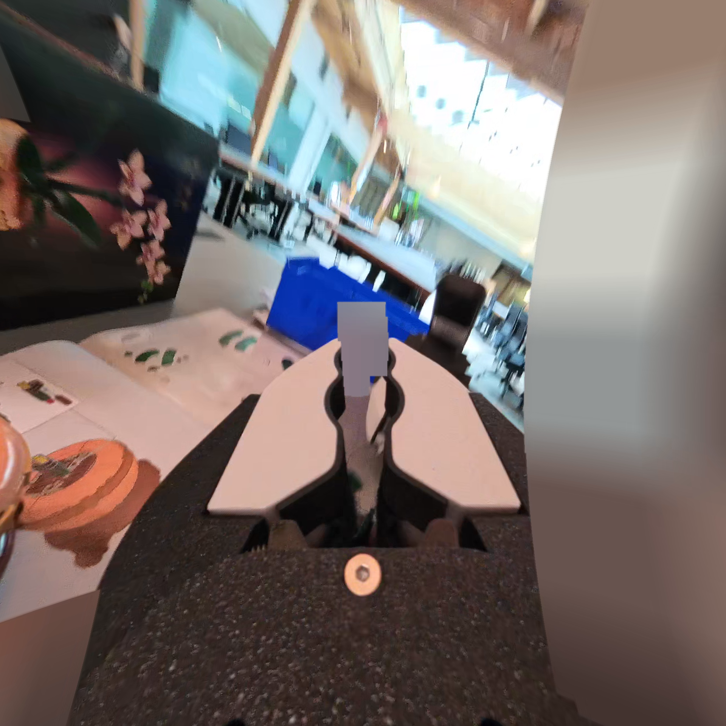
sensor-to-spot at column 112, row 431 distance: 20.5 centimetres.
farther object (the spot at column 468, row 438 | the spot at column 136, row 155): The spot at column 136, row 155.
depth at the spot at column 202, row 269: 51.0 centimetres.
